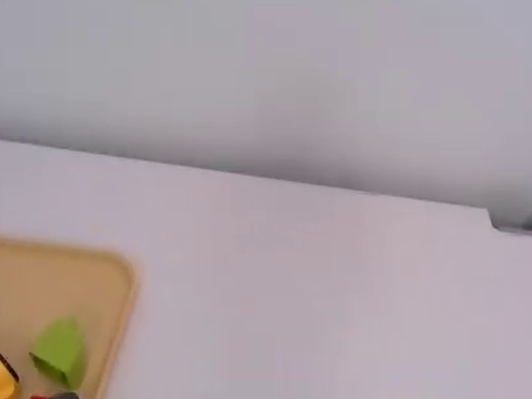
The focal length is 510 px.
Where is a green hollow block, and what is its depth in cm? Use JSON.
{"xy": [58, 356], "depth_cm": 32.8}
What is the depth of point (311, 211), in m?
0.496
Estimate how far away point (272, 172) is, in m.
0.546
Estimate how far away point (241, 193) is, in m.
0.498
